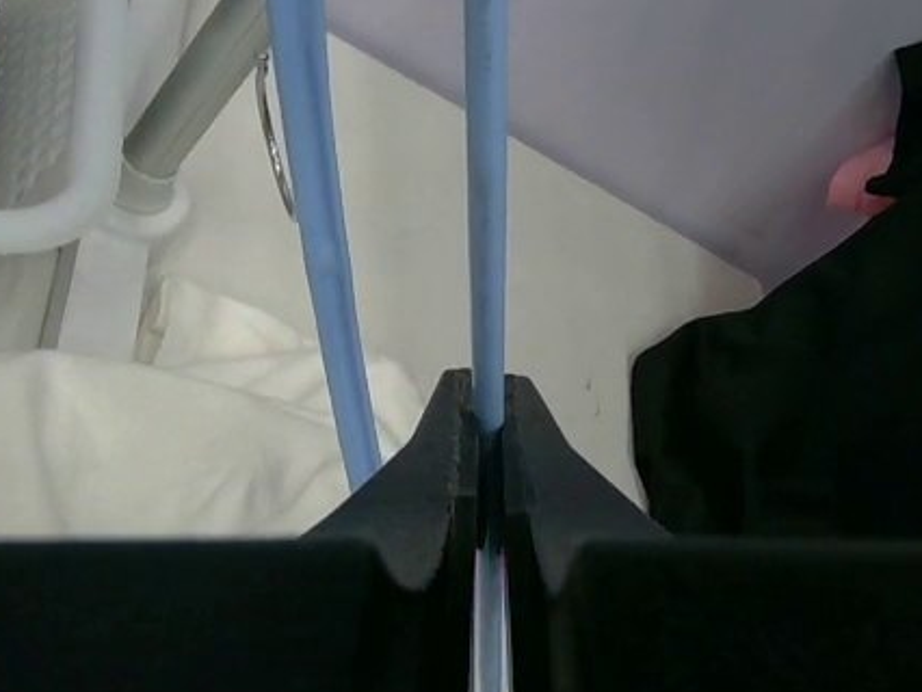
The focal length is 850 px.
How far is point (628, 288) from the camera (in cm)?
62.2
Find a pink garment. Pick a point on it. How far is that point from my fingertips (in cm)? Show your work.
Where the fingertips would meet: at (490, 394), depth ≈ 14.9 cm
Pink garment: at (849, 193), depth ≈ 63.9 cm
Ahead = object depth − fingertip depth = 63.9 − 14.9 = 49.0 cm
Right of the fingertips ≈ 26.6 cm
Down from the fingertips ≈ -8.8 cm
Total distance = √(ahead² + right² + down²) = √(49.0² + 26.6² + (-8.8)²) = 56.4 cm
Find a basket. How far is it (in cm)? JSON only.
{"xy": [42, 182], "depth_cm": 27.6}
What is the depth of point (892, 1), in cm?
56.4
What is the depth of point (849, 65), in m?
0.603
